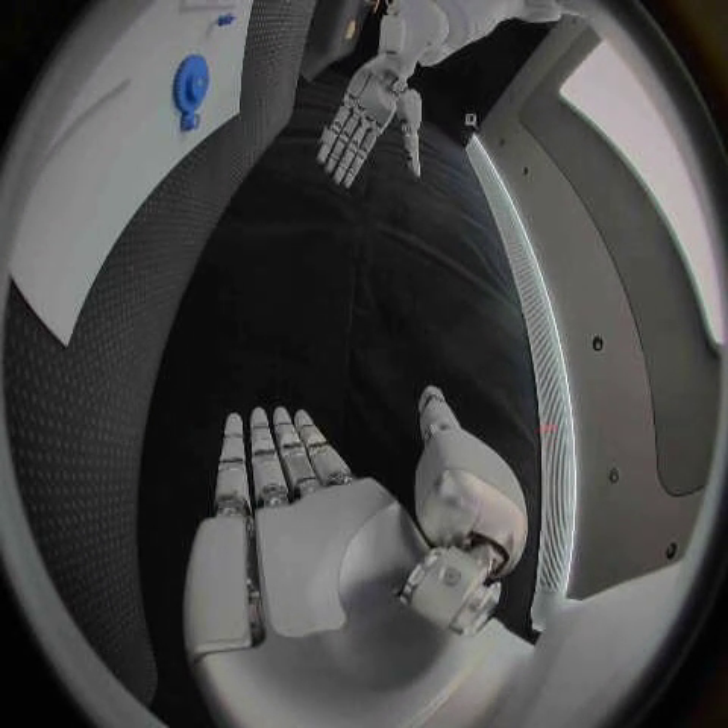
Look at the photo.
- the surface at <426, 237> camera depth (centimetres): 101
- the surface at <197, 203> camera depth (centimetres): 23
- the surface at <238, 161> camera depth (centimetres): 30
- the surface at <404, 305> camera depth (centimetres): 81
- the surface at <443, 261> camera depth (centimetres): 100
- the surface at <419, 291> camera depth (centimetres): 87
